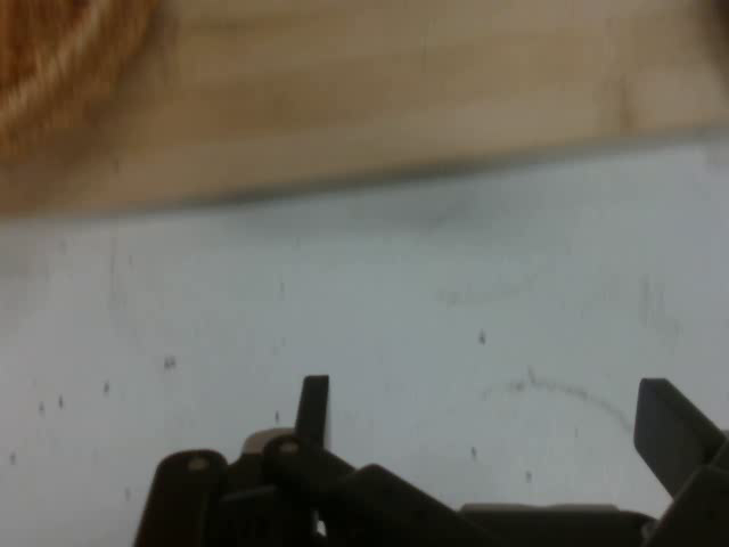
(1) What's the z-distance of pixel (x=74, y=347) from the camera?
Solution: 32.0cm.
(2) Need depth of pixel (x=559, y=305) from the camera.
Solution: 29.3cm.
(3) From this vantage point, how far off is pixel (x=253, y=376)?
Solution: 30.9cm.
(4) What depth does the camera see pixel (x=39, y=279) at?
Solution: 32.3cm.
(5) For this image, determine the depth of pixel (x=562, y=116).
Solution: 29.1cm.
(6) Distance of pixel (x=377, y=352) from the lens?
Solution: 30.2cm.
